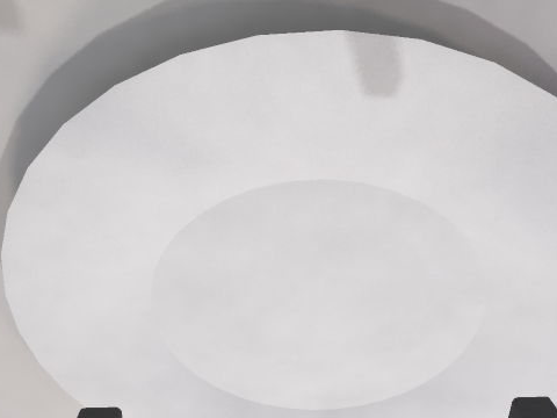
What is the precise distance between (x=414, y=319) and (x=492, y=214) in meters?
0.066

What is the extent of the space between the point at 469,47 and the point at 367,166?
4.9 cm

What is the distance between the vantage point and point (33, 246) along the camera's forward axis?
0.178 metres

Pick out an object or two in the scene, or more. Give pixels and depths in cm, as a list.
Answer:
- plate (322,237): 18.2 cm

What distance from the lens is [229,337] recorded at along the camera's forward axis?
8.68 inches

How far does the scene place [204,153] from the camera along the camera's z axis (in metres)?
0.155

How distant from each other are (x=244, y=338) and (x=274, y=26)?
0.141m

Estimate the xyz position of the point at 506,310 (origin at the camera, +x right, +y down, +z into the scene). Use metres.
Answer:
(0.099, 0.044, 0.199)

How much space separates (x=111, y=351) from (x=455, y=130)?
6.95 inches

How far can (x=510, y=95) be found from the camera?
13.5 centimetres

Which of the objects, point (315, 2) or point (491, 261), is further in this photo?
point (491, 261)

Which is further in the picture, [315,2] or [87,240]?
[87,240]

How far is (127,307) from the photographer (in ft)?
0.676

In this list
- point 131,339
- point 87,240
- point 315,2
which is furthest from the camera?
point 131,339

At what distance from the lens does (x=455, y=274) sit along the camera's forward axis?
7.53 inches

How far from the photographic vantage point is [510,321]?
0.662 ft

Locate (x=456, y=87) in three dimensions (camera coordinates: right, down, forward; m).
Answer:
(0.052, -0.035, 0.135)

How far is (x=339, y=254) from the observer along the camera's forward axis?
187 millimetres
